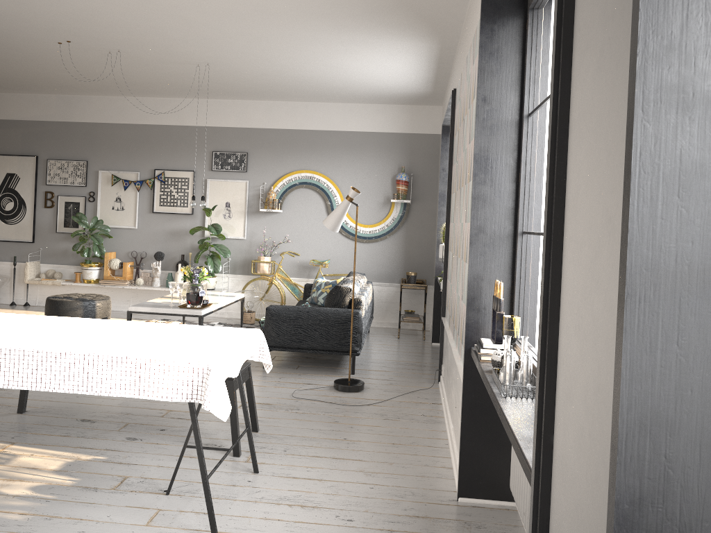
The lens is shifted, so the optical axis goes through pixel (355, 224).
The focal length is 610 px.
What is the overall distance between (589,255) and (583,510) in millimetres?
466

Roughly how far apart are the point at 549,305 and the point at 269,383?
13.7 ft

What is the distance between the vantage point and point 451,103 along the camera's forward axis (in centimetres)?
545

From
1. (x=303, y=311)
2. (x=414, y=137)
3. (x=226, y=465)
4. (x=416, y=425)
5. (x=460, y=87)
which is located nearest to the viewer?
(x=226, y=465)

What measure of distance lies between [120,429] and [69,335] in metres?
1.23

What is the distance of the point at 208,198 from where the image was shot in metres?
8.47

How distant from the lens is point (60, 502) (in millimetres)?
2938

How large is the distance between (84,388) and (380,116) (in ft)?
20.3

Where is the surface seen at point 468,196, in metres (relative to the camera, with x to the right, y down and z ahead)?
(0.69, -0.17, 3.75)

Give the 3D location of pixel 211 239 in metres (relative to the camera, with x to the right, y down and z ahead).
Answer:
(-1.99, 0.20, 8.49)

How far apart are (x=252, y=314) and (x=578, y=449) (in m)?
7.06

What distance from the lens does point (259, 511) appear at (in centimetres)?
294

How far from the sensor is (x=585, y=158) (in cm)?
122

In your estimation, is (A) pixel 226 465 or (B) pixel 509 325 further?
(A) pixel 226 465

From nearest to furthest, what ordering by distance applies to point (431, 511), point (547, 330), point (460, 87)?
point (547, 330)
point (431, 511)
point (460, 87)

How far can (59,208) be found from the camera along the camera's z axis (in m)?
8.67

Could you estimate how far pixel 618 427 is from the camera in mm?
858

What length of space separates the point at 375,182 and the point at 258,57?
8.91 ft

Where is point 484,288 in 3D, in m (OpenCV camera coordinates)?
(0.66, 0.33, 3.14)

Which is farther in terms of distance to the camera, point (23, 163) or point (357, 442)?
point (23, 163)

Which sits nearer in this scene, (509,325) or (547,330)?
(547,330)

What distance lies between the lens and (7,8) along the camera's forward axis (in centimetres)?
497

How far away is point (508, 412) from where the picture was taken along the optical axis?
2066mm
